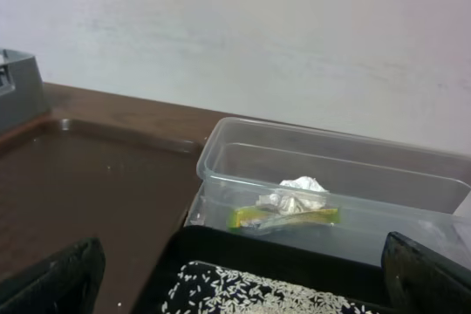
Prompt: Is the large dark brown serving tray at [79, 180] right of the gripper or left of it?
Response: left

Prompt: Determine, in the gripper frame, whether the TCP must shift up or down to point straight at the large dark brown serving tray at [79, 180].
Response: down

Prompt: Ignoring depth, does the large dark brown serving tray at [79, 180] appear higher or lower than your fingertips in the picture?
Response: higher

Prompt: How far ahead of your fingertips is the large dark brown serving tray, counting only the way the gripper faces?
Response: roughly 251 mm

